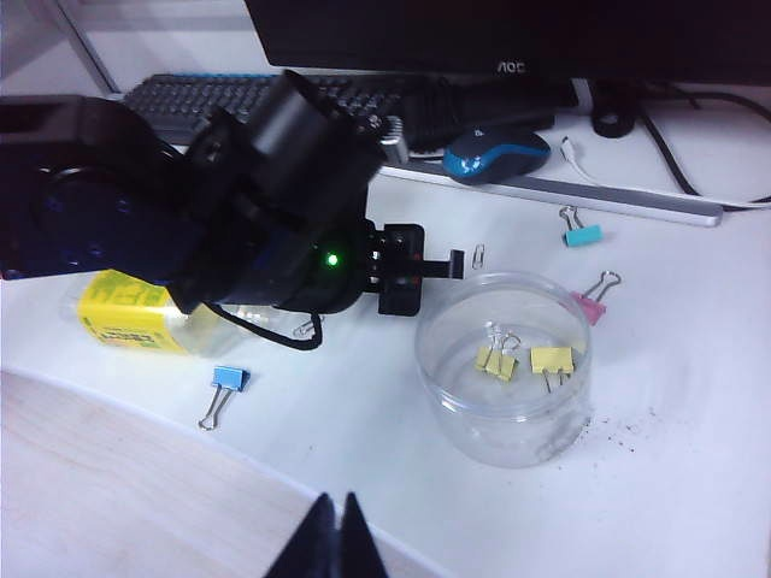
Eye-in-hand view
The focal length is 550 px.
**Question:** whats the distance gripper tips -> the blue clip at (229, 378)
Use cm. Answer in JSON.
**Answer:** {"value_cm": 33.5}

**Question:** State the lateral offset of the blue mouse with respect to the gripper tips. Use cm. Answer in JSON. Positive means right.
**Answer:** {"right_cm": 8.1}

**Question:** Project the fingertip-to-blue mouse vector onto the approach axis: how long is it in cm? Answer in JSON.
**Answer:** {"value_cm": 39.7}

